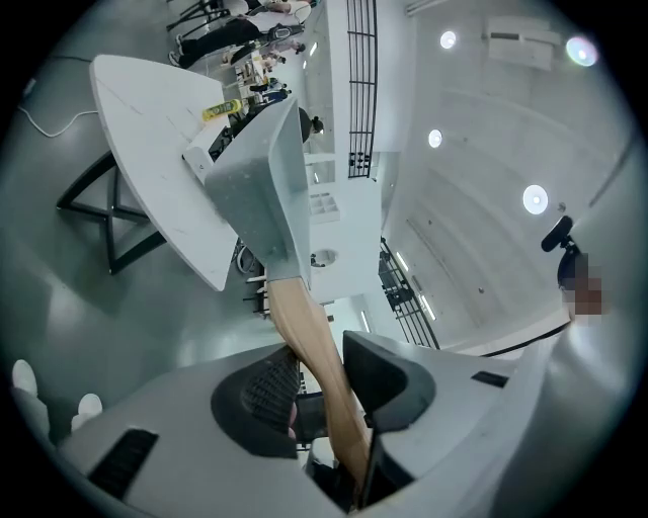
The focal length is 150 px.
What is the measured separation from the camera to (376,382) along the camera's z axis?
6.6 centimetres

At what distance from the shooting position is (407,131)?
3730 mm

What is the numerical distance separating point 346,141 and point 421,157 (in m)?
2.54

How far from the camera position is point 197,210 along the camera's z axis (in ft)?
1.31

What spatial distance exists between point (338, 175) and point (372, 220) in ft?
7.42

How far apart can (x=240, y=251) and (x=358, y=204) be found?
296.1cm

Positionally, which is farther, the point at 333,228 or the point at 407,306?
the point at 407,306

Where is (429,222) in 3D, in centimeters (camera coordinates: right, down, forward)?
(376.6, -130.0, 473.4)

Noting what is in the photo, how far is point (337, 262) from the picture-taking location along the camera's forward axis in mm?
2914

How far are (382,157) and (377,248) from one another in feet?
12.17

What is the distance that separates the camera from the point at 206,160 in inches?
12.92

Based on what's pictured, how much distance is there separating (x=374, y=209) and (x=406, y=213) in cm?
303.2

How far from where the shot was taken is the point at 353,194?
391.8 centimetres

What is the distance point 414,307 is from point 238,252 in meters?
4.64

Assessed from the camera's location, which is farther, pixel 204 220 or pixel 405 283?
pixel 405 283

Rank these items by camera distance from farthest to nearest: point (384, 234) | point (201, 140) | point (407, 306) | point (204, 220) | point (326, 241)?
point (384, 234), point (407, 306), point (326, 241), point (204, 220), point (201, 140)

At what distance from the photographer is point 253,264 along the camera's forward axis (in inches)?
97.60

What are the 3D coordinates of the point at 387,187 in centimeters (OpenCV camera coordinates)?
(252.3, -283.0, 551.6)

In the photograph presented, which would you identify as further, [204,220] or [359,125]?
[359,125]

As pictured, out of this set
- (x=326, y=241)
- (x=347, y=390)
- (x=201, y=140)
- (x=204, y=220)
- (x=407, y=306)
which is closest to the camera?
(x=347, y=390)

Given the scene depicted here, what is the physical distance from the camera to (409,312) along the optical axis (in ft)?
12.96

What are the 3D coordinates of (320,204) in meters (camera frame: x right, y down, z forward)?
(-0.083, -1.292, 3.552)

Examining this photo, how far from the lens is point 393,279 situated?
4460 mm
